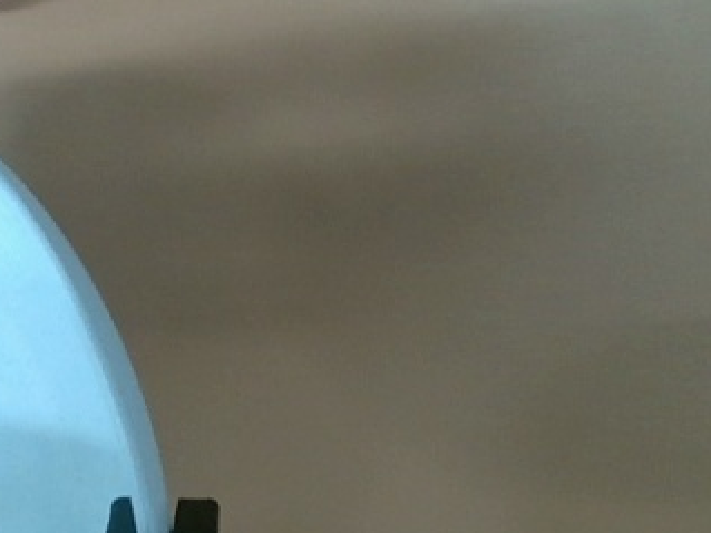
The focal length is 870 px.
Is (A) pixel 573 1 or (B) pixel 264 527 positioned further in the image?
(B) pixel 264 527

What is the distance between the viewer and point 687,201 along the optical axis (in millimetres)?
365

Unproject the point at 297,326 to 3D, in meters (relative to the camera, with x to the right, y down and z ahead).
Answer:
(-0.027, 0.028, 0.401)

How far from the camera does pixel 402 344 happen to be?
397 mm

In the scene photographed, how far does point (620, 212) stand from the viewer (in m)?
0.369

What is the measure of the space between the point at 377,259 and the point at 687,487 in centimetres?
16.3

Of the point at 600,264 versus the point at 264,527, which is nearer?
the point at 600,264

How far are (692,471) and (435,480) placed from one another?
4.23 inches

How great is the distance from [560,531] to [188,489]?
17.6cm

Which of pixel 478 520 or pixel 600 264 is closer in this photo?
pixel 600 264

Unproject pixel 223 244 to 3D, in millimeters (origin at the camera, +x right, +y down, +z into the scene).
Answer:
(-61, -10, 396)

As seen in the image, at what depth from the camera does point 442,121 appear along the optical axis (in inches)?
14.49

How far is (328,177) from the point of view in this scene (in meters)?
0.381

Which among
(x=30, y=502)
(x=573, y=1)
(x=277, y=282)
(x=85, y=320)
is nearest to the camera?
(x=85, y=320)

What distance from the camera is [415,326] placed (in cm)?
39.4

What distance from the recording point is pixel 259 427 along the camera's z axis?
417 mm

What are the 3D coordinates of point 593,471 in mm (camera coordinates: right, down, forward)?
(103, 90, 401)

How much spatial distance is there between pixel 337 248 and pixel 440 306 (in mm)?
51

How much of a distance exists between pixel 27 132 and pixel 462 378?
232 mm

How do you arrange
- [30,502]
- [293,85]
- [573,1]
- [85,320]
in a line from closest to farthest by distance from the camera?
[85,320], [30,502], [573,1], [293,85]

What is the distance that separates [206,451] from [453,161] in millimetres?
185

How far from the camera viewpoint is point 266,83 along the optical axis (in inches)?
14.68

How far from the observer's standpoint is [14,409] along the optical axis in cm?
18.3
